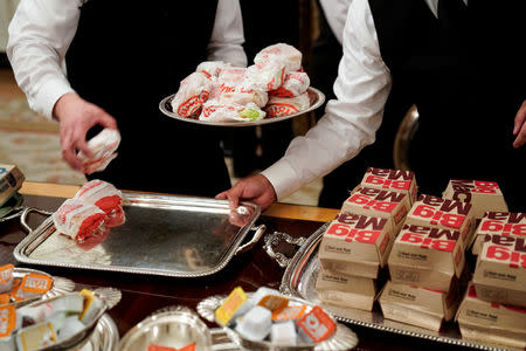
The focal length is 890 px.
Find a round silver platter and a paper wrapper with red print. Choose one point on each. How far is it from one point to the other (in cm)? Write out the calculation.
Round silver platter: at (313, 105), depth ≈ 176.7 cm
Paper wrapper with red print: at (230, 112), depth ≈ 169.8 cm
Gap across the image ≈ 16.3 cm
Depth gap = 176.7 - 169.8 = 6.9 cm
Straight-line distance = √(gap across the image² + depth gap²) = √(16.3² + 6.9²) = 17.7 cm
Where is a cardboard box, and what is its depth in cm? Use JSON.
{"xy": [419, 304], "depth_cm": 150.8}
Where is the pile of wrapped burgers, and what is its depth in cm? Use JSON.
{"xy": [246, 88], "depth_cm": 174.5}
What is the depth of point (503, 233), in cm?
151.9
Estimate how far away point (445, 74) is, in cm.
195.1
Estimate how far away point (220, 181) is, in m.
2.31
